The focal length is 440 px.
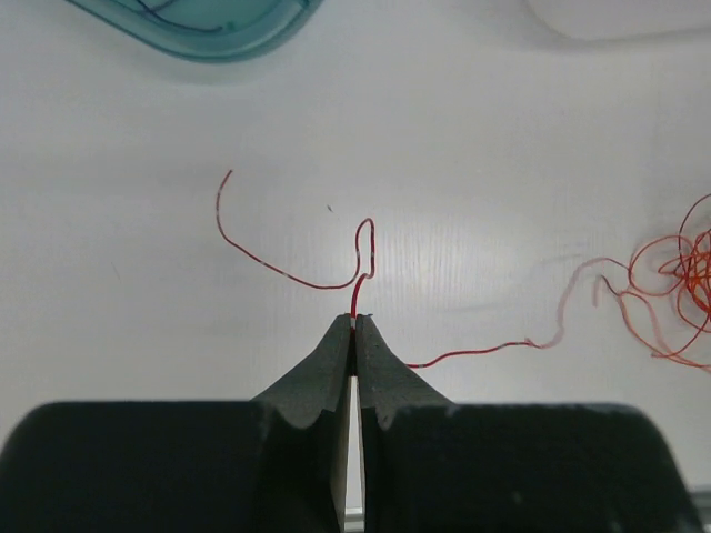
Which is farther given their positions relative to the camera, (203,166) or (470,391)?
(470,391)

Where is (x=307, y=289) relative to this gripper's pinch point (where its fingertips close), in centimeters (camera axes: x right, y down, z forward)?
(-2.9, -0.6, 23.2)

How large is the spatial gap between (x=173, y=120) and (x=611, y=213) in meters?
0.396

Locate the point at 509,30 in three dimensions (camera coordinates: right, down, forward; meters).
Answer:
(0.147, -0.215, 0.374)

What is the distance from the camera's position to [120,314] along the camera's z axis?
14.75 inches

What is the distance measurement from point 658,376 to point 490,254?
0.210 metres

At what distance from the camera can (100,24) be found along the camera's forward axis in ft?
1.157

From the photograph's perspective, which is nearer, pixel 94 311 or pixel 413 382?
pixel 413 382

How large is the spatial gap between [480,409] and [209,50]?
392mm

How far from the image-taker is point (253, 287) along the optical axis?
37.8 cm

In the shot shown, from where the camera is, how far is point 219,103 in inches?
14.26

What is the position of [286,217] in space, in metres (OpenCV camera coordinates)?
(-0.048, -0.050, 0.374)

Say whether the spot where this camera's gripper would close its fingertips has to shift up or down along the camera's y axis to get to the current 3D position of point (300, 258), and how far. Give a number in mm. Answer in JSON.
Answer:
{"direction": "up", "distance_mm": 33}

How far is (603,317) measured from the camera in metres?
0.400

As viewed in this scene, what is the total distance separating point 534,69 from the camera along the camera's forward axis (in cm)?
37.8

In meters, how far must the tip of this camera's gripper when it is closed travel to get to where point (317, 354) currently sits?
0.046

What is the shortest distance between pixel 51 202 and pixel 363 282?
0.877 ft

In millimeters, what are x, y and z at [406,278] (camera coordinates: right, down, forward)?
(56, 2, 386)

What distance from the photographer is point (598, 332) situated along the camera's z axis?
1.316 ft

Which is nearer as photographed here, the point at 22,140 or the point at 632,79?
the point at 22,140

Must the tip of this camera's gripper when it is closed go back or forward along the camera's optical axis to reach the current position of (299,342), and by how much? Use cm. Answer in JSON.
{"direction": "forward", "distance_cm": 23.8}

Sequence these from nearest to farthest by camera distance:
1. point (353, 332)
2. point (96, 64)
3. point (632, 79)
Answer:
1. point (353, 332)
2. point (96, 64)
3. point (632, 79)

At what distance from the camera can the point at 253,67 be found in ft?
1.184

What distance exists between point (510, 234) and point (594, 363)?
150 mm

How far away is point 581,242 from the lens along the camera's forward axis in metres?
0.393

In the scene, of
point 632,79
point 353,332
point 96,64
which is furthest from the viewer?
point 632,79

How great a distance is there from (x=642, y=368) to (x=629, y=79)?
0.270 meters
